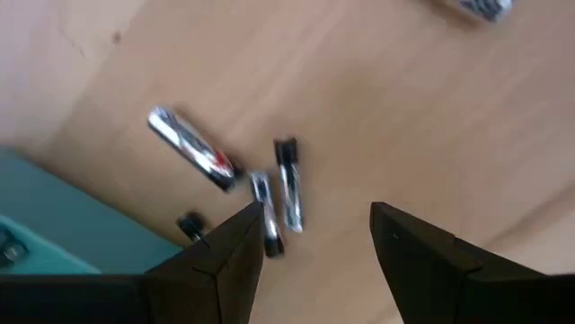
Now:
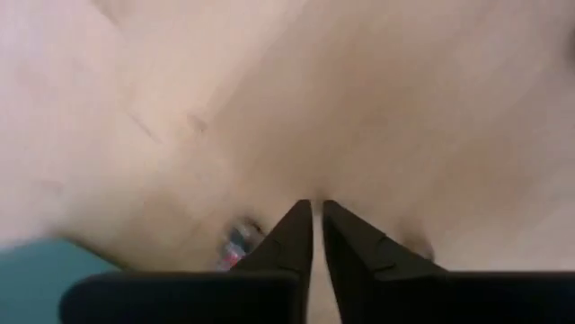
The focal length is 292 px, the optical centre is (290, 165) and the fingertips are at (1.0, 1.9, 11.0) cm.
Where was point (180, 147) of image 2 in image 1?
[103, 61]
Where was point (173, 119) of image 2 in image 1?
[99, 38]
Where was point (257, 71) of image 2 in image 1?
out of view
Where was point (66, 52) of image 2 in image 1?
out of view
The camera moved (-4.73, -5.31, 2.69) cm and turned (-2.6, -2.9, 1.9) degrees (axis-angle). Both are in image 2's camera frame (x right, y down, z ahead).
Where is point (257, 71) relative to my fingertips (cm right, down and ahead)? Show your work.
In image 1: out of view, so can't triangulate
Depth by eye: about 9.8 cm
Right of the camera = (x - centre x) * depth / focal length = (257 - 290) * 9.8 / 292 = -1.1 cm
Down from the camera = (y - centre y) * depth / focal length = (71 - 165) * 9.8 / 292 = -3.2 cm
From the fingertips = (right, down, depth) - fingertips = (-1.1, -3.2, 9.8) - (1.0, 1.9, 11.0) = (-2.1, -5.1, -1.2) cm
Would the fingertips close on that exact spot? no
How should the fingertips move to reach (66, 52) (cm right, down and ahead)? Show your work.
In image 1: out of view, so can't triangulate
Depth by eye: about 11.3 cm
Right of the camera = (x - centre x) * depth / focal length = (66 - 290) * 11.3 / 292 = -8.7 cm
Down from the camera = (y - centre y) * depth / focal length = (52 - 165) * 11.3 / 292 = -4.4 cm
From the fingertips = (right, down, depth) - fingertips = (-8.7, -4.4, 11.3) - (1.0, 1.9, 11.0) = (-9.7, -6.3, 0.3) cm
Would the fingertips close on that exact spot? no
